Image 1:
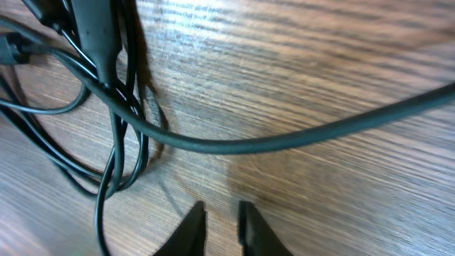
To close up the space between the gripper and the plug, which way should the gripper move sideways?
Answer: Left.
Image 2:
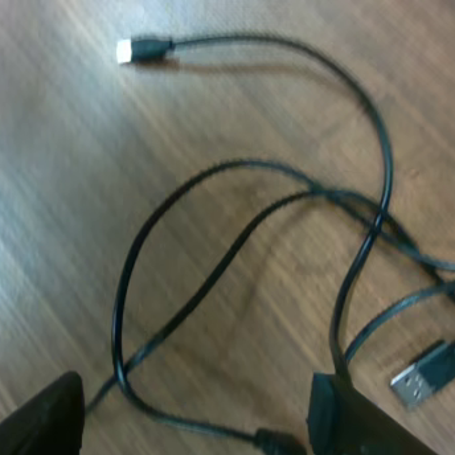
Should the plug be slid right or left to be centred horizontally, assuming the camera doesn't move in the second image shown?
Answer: Left.
